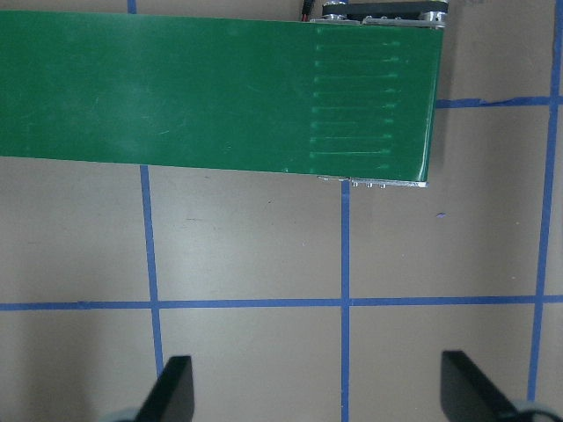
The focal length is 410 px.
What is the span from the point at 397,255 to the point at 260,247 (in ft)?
0.562

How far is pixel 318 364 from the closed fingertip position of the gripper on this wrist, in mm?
406

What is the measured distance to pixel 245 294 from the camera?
0.525m

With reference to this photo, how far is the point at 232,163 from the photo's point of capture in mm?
424

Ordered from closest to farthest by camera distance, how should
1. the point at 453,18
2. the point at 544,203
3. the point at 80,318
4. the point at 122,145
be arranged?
the point at 122,145 → the point at 453,18 → the point at 544,203 → the point at 80,318

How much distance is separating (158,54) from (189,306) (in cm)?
30.8

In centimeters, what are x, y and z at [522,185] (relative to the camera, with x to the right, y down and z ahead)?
(28.5, -2.8, 48.9)

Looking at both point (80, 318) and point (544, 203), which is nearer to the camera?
point (544, 203)

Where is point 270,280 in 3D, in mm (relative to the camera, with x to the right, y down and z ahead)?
(-21, 93, 520)

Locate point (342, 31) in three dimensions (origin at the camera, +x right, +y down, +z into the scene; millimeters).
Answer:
(55, -175, 401)

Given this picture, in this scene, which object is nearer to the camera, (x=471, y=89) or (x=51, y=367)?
(x=471, y=89)

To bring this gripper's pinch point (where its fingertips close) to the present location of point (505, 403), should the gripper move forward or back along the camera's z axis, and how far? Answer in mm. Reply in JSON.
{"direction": "back", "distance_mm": 49}

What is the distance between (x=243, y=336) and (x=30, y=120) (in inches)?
13.96

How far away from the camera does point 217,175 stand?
0.500 meters

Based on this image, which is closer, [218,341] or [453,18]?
[453,18]

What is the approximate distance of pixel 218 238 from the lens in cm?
51.4

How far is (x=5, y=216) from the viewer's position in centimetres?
51.9

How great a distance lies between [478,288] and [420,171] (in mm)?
198

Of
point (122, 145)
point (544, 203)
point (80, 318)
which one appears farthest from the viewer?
point (80, 318)

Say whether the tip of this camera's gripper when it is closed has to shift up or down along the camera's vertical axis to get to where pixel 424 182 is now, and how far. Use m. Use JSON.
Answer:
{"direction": "up", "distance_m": 0.087}

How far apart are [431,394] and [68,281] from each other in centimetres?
50.1

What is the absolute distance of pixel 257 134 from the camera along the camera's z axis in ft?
1.377

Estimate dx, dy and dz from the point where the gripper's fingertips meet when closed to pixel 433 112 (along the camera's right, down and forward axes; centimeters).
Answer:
(13.8, -15.7, 25.2)

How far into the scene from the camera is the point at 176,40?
0.410 meters

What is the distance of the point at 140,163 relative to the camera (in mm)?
428

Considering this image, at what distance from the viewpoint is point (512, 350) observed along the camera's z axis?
52.4 centimetres

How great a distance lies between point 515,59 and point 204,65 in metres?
0.351
